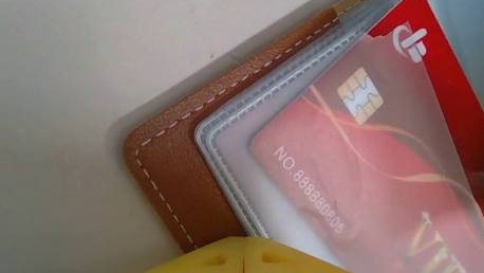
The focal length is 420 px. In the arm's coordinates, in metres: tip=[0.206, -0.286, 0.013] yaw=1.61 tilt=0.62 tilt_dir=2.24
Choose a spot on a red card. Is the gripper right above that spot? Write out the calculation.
Red card: pixel (374, 157)
Going straight down, the gripper lands at: (240, 255)
Offset right in the image ~ 0.029 m
Offset up in the image ~ 0.022 m
Image right, in the arm's axes = (cos(yaw), sin(yaw)) = (cos(1.61), sin(1.61)) = (-0.039, 0.999)
Image up, in the arm's axes = (-sin(yaw), cos(yaw)) = (-0.999, -0.039)
Move = offset right * image right + offset up * image up = 0.029 * (-0.039, 0.999) + 0.022 * (-0.999, -0.039) = (-0.023, 0.028) m
Goal = tip + move = (0.206, -0.286) + (-0.023, 0.028) = (0.183, -0.258) m
Length of the move = sqrt((-0.023)**2 + 0.028**2) = 0.036 m
Lined up (within 0.02 m)? 0.036 >= 0.02, so no
